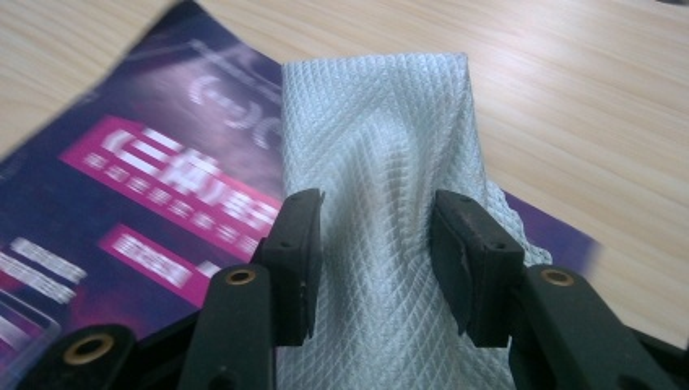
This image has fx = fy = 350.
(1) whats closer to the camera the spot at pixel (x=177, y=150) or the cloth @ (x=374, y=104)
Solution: The cloth @ (x=374, y=104).
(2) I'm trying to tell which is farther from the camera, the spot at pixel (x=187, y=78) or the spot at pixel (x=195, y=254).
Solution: The spot at pixel (x=187, y=78).
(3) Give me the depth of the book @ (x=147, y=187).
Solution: 12.7 cm.
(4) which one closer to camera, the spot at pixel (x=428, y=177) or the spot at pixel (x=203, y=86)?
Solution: The spot at pixel (x=428, y=177).
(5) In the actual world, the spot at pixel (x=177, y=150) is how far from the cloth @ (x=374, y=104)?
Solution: 7.9 cm.
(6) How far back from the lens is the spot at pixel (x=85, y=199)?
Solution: 12.5 cm.
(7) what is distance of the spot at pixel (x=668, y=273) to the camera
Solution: 11.6 cm.
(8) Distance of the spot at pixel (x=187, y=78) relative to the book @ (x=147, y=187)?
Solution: 5.3 cm.
